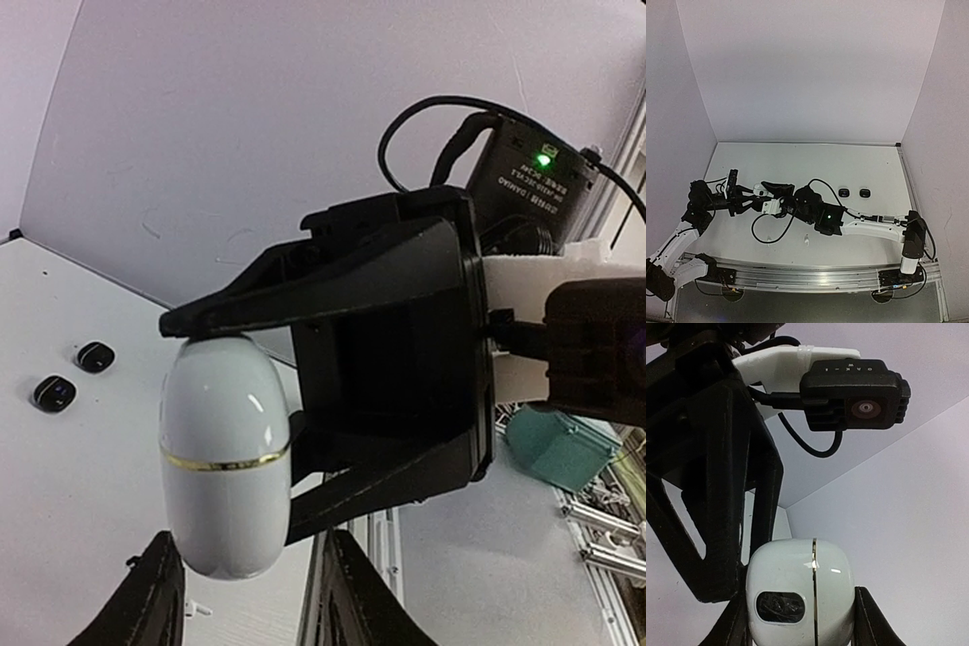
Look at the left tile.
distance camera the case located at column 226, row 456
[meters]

0.070 m

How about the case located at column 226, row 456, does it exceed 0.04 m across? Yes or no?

no

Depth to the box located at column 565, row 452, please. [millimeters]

749 mm

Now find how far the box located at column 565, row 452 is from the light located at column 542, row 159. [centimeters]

84.3 cm

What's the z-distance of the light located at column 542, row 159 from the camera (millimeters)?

162 mm

